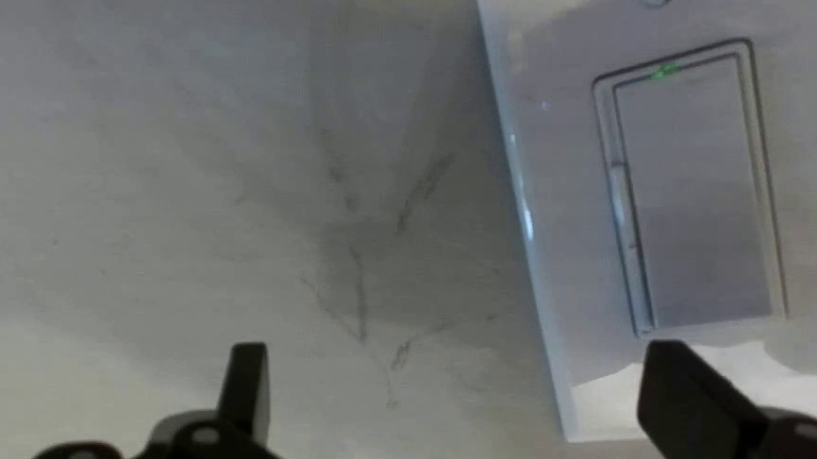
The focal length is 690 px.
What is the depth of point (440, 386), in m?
0.209
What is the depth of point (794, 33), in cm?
15.1
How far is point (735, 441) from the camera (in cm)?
12.6
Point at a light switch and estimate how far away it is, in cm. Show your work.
Position in the image: (679, 115)
Opposite edges: (670, 59), (709, 324)
Size in the image = sqrt((709 - 670)^2 + (324 - 59)^2) = 268 px
Physical size: about 6.4 cm
Distance = focal length * physical size / size in the image = 690 * 6.4 / 268 = 16.5 cm
